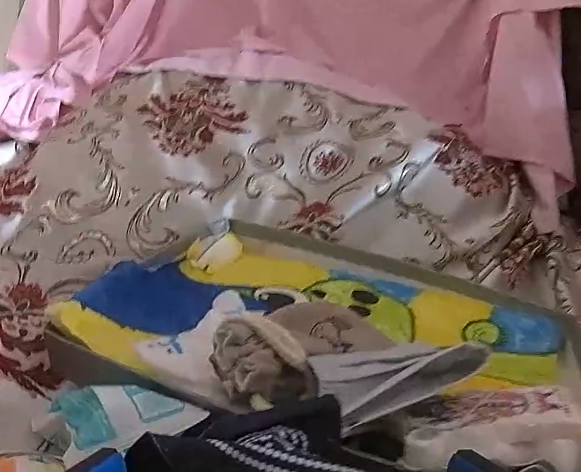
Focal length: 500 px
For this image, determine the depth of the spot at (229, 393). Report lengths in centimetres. 25.1 centimetres.
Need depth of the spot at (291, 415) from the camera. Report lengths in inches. That's 7.4 inches.
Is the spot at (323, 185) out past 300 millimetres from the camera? yes
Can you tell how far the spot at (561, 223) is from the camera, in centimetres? Looks like 62.3 centimetres.
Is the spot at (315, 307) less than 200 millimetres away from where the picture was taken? no
